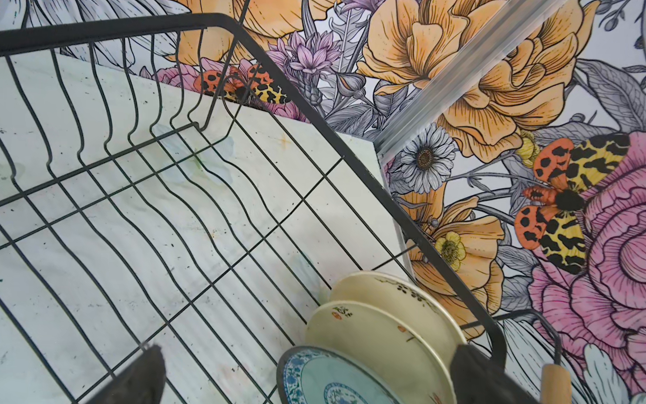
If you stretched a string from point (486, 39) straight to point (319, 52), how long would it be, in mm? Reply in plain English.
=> The Euclidean distance from point (486, 39) to point (319, 52) measures 250 mm.
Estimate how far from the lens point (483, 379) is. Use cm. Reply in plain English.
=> The range from the camera to point (483, 379) is 8.0 cm.
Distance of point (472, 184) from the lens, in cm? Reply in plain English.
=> Point (472, 184) sits 47.8 cm from the camera.
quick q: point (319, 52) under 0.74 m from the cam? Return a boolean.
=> true
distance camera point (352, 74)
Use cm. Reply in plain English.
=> Looking through the camera, point (352, 74) is about 47.9 cm away.
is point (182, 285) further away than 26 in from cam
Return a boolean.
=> false
